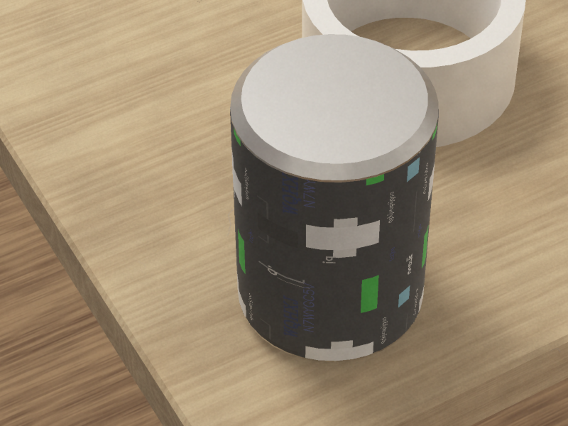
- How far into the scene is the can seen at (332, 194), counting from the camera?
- About 576 mm.
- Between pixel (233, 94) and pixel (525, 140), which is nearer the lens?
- Pixel (233, 94).
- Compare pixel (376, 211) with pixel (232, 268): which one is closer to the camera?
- Pixel (376, 211).
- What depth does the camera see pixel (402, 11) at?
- About 784 mm.
